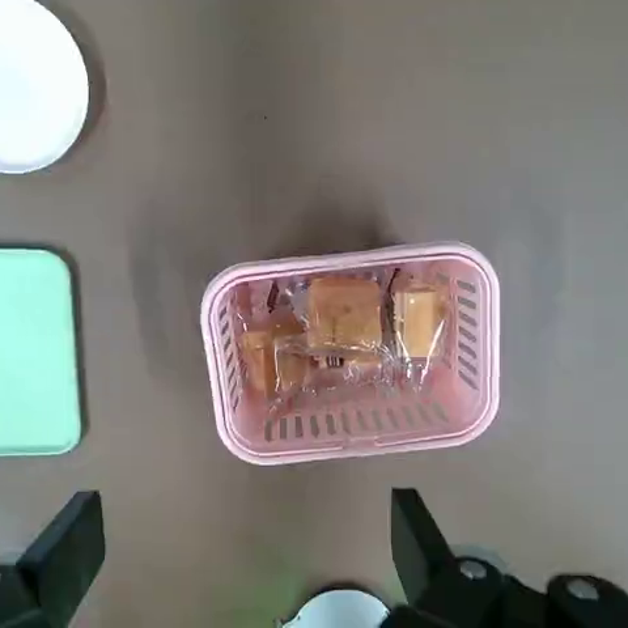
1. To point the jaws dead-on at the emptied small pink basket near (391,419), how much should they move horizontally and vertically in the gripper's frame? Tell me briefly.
Move 12.6 cm right and 9.8 cm down.
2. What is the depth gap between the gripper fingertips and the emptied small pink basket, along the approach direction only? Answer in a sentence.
The forward distance from the fingertips along the tool axis to the emptied small pink basket is 37.0 cm.
